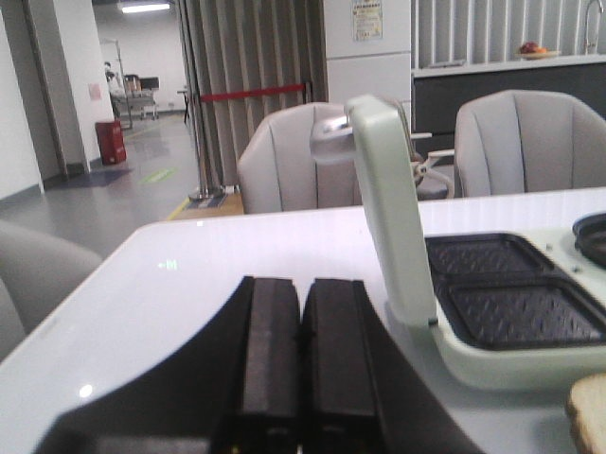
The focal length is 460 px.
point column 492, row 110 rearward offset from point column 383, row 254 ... 1.051 metres.
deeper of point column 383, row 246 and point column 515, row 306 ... Point column 515, row 306.
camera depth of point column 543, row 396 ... 0.386 metres.
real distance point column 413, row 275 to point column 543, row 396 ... 0.165 metres.
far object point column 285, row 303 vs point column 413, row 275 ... Point column 413, row 275.
